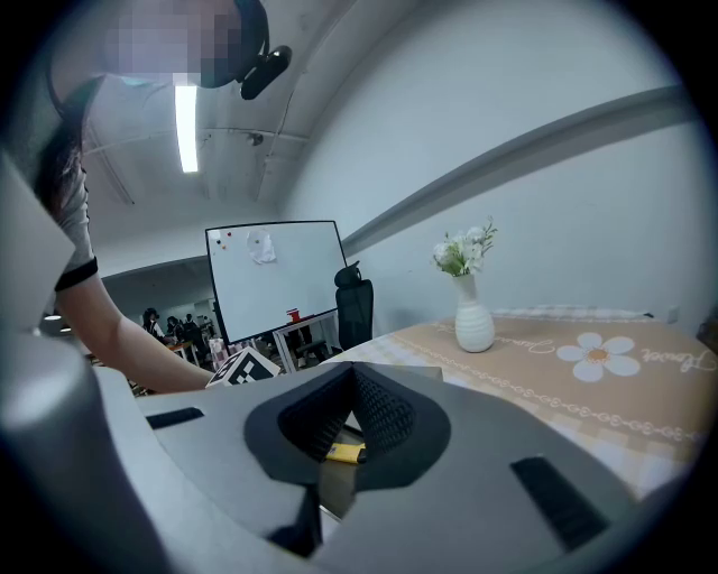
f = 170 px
The surface at (322, 333) — depth (feet)? Tell me briefly. Approximately 9.0 ft.
If I drew a straight line from the surface at (290, 194) to the surface at (256, 147), how long would it be (feet)? Tell me briefly. ~3.0 ft
Of the surface at (447, 196) and the surface at (290, 194), which is a longer way from the camera? Tell me briefly. The more distant is the surface at (290, 194).
What's the range from the camera to the surface at (468, 353) (feet)? Tell me briefly. Approximately 1.2 ft.
